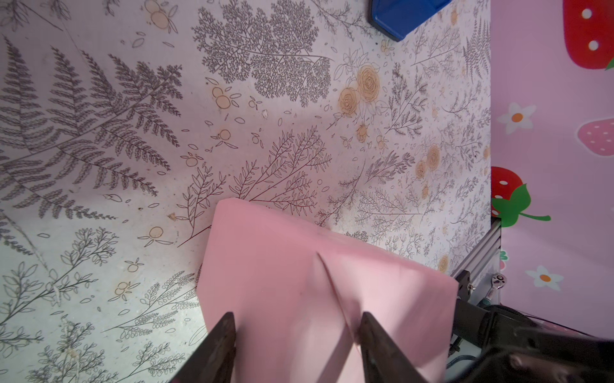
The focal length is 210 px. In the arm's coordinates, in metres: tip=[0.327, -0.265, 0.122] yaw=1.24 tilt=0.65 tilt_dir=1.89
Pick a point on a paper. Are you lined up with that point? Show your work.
Paper: at (299, 272)
Going straight down, the gripper lands at: (296, 325)
Offset right in the picture ≈ -0.005 m
Offset up in the picture ≈ 0.027 m
Picture right, in the arm's axes = (cos(yaw), sin(yaw)) = (cos(1.24), sin(1.24)) = (0.325, 0.946)
Picture up, in the arm's axes = (-sin(yaw), cos(yaw)) = (-0.946, 0.325)
Move = offset right · picture right + offset up · picture up = -0.005 · (0.325, 0.946) + 0.027 · (-0.946, 0.325) = (-0.027, 0.004) m
New position = tip + move = (0.327, -0.265) + (-0.027, 0.004) = (0.300, -0.261) m
Length of the move = √((-0.027)² + 0.004²) = 0.027 m
Lined up (within 0.02 m)? 0.027 ≥ 0.02, so no
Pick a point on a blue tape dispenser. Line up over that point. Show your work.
Blue tape dispenser: at (403, 16)
Going straight down, the gripper lands at: (296, 325)
Offset right in the picture ≈ 0.188 m
Offset up in the picture ≈ 0.227 m
Picture right, in the arm's axes = (cos(yaw), sin(yaw)) = (cos(1.24), sin(1.24)) = (0.325, 0.946)
Picture up, in the arm's axes = (-sin(yaw), cos(yaw)) = (-0.946, 0.325)
Move = offset right · picture right + offset up · picture up = 0.188 · (0.325, 0.946) + 0.227 · (-0.946, 0.325) = (-0.154, 0.252) m
New position = tip + move = (0.327, -0.265) + (-0.154, 0.252) = (0.173, -0.013) m
Length of the move = √((-0.154)² + 0.252²) = 0.295 m
Already lined up (within 0.02 m)? 0.295 ≥ 0.02, so no
